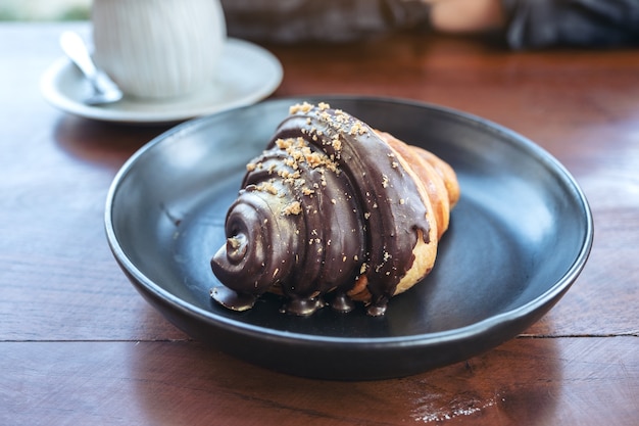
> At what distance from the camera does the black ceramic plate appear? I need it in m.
0.413 m
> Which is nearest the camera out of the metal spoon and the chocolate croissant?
the chocolate croissant
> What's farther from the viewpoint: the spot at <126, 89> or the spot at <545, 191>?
the spot at <126, 89>
